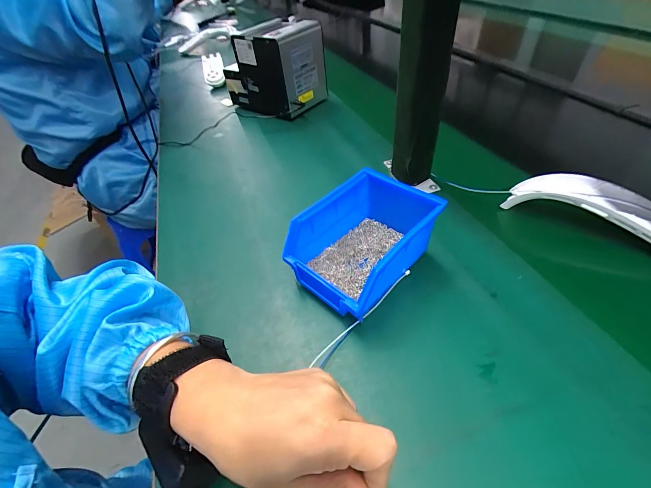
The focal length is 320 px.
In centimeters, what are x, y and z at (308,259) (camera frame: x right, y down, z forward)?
(-1.9, 1.7, 35.7)

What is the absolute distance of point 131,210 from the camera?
0.820 meters

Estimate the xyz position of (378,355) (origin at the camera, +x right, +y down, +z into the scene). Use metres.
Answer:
(0.048, 0.103, 0.290)

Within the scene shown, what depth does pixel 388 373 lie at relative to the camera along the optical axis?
278 millimetres

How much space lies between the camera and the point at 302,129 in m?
0.631

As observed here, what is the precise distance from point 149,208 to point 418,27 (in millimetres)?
734

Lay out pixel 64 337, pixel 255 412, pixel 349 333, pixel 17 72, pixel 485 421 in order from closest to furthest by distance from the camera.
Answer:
pixel 255 412, pixel 64 337, pixel 485 421, pixel 349 333, pixel 17 72

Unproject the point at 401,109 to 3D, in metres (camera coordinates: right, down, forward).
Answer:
(0.100, -0.176, 0.415)

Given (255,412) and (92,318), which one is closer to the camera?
(255,412)

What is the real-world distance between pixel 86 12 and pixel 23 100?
266 mm

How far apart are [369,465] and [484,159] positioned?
2.111 feet

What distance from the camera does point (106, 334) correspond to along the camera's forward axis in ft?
0.715

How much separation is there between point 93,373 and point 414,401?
0.236 metres

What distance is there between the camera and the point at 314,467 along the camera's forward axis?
0.160 meters

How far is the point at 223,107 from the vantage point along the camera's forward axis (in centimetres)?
74.1

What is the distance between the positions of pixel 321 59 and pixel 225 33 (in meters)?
0.670

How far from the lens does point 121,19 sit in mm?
485

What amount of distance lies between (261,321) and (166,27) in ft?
5.240

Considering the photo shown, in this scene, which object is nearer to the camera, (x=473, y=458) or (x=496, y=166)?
(x=473, y=458)

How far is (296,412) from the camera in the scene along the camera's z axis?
170 millimetres

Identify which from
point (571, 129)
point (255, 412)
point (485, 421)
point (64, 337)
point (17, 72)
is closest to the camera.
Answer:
point (255, 412)

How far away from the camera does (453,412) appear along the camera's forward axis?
253 millimetres

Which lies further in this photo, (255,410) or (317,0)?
(317,0)
